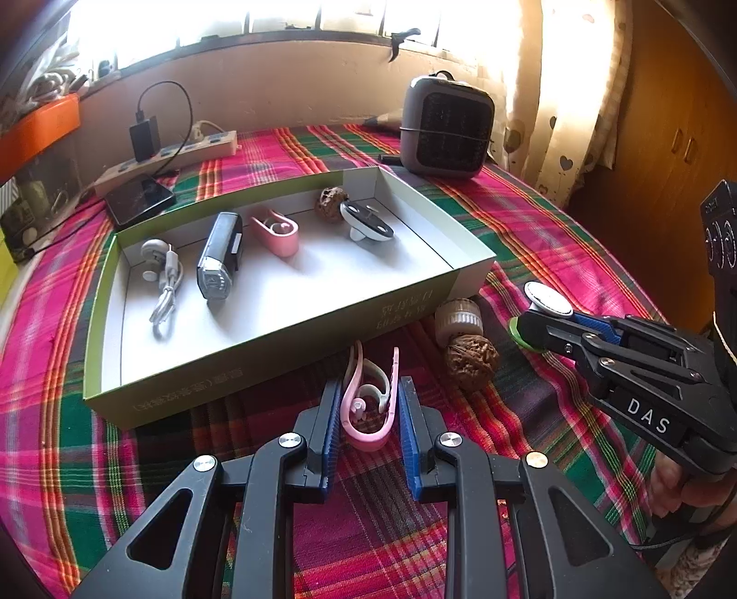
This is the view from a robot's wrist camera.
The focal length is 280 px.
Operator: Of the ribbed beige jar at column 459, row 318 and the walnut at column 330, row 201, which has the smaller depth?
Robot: ribbed beige jar
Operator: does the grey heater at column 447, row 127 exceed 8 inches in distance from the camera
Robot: Yes
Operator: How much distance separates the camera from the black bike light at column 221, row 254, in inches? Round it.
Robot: 6
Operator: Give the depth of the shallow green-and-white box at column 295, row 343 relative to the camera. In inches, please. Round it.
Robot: 5
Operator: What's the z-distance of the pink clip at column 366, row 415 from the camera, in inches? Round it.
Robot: 5
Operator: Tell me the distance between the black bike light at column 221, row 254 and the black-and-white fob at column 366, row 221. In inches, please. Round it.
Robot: 4
